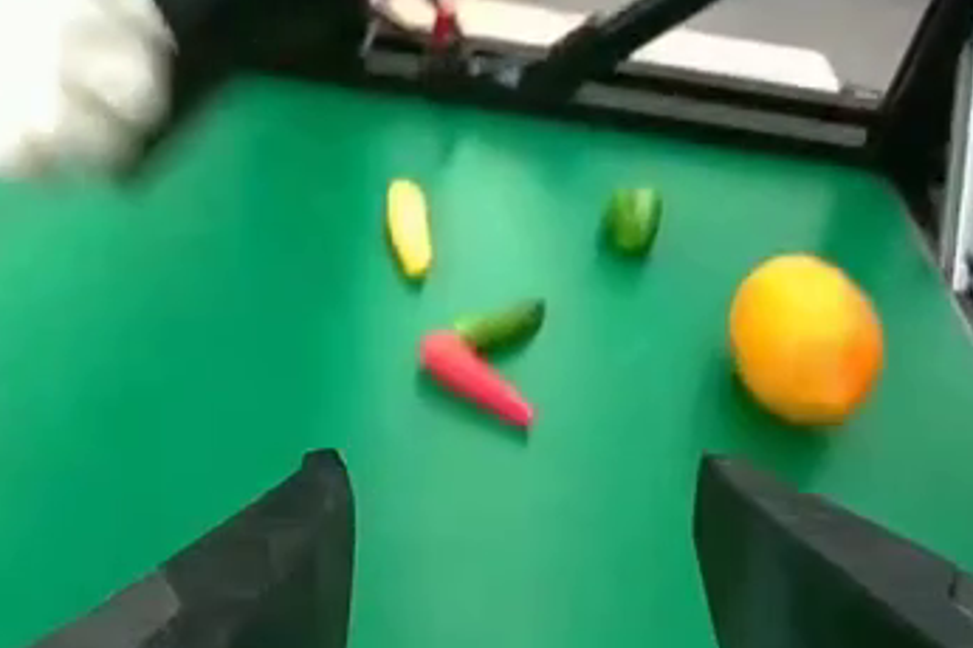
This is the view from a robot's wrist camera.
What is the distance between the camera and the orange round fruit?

around 35.2 cm

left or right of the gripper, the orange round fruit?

right

